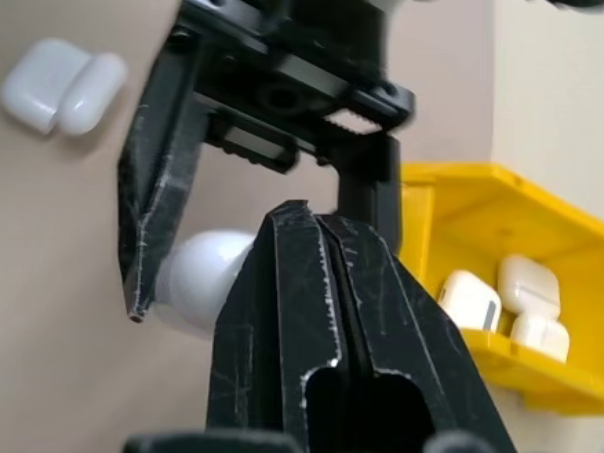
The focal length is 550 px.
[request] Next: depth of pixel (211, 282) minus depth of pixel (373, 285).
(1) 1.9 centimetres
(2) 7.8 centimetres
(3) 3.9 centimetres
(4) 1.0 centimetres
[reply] 3
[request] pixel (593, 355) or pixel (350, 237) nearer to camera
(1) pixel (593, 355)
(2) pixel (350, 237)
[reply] 2
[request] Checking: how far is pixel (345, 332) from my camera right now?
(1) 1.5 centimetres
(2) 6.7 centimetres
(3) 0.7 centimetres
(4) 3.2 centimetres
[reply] 2
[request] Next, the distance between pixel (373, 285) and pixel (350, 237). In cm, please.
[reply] 1.0 centimetres.
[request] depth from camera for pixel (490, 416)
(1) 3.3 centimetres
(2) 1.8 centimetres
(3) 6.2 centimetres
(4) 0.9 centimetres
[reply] 3
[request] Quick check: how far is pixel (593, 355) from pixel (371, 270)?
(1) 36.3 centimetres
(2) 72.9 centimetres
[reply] 1
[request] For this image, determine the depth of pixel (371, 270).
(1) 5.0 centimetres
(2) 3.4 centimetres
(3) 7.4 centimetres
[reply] 3
